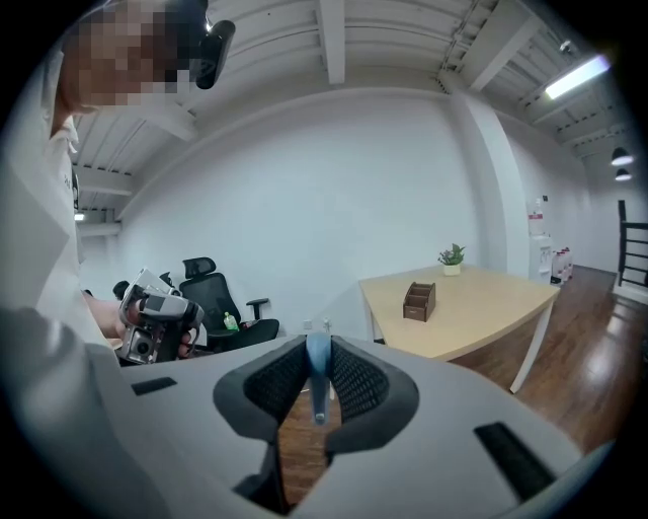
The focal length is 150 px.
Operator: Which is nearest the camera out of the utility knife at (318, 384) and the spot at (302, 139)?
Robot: utility knife at (318, 384)
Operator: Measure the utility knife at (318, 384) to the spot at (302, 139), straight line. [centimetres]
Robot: 164.4
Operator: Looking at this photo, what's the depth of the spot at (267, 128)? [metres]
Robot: 1.198
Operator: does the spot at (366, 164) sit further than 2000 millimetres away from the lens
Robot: No.
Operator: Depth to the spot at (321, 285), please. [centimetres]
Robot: 137.4
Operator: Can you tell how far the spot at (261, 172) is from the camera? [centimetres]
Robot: 127.3
